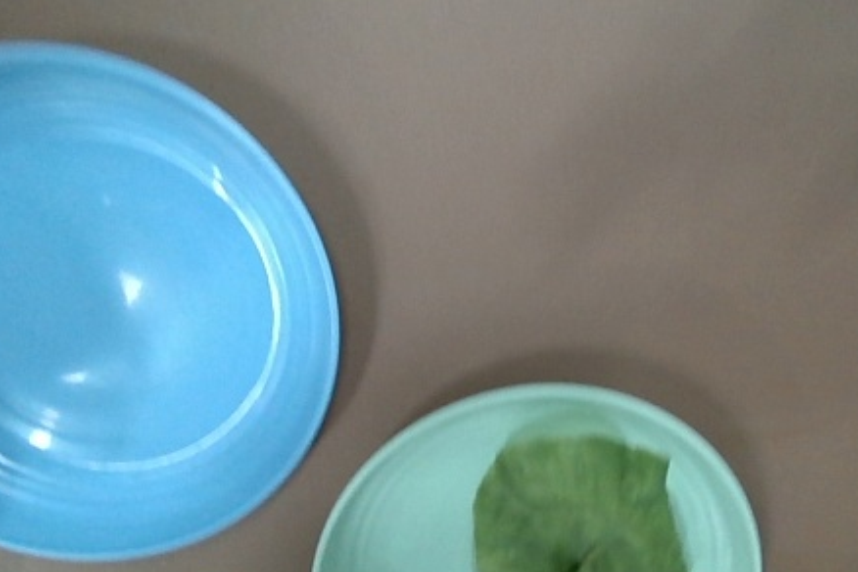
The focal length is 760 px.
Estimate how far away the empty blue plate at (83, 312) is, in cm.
29.7
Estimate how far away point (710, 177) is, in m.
0.316
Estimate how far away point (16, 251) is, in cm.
28.8
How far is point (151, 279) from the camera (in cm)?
29.6
